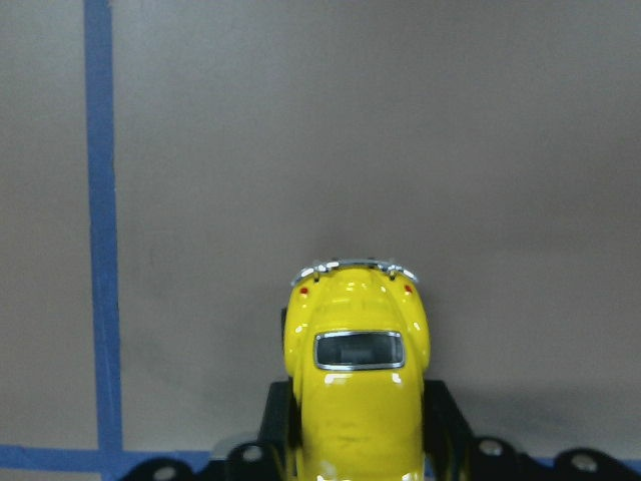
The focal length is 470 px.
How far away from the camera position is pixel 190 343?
184mm

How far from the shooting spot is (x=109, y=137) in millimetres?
174

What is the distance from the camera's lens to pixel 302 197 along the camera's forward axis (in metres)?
0.18

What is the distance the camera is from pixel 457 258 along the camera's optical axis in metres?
0.18

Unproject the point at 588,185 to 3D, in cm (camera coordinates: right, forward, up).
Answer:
(10.1, 17.7, 2.1)

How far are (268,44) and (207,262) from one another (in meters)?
0.08

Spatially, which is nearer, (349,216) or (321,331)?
(321,331)

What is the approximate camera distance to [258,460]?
109 millimetres

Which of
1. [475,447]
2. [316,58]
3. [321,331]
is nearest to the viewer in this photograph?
[475,447]

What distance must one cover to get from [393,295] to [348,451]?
0.05 m

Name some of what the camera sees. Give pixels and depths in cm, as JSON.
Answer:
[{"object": "car", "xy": [356, 391], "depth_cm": 12.8}]

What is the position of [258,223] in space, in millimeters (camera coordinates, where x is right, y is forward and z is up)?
(-24, 178, 6)

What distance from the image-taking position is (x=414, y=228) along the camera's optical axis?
178 mm

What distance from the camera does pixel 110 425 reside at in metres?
0.19

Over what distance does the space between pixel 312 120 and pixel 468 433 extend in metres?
0.12

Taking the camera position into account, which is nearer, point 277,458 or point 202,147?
point 277,458

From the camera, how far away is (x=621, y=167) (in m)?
0.18

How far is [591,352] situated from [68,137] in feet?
0.72
